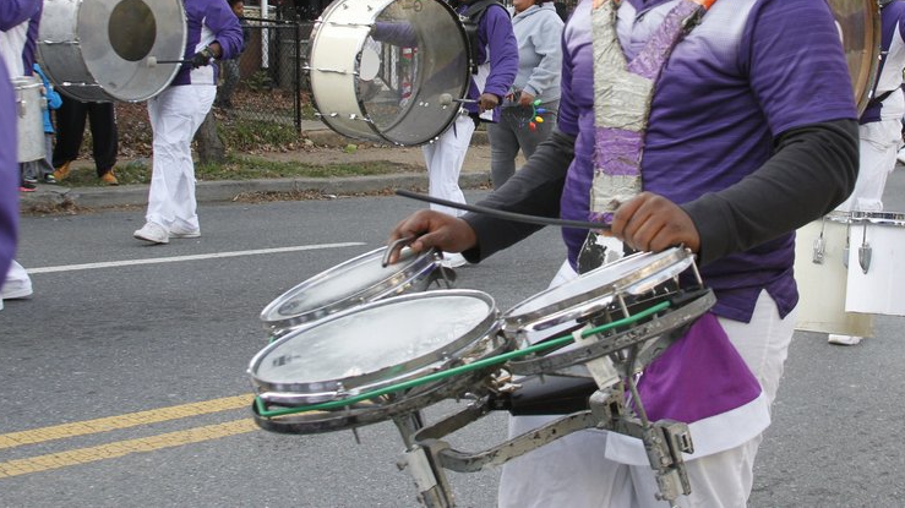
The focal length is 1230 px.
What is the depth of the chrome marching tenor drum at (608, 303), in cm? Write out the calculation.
Edges: (507, 365), (710, 291)
Real span ≈ 37.3 cm
Apparent span = √((710 - 507)² + (365 - 291)²) = 216 px
Distance = focal length · real span / apparent span = 1230 · 37.3 / 216 = 212.4 cm
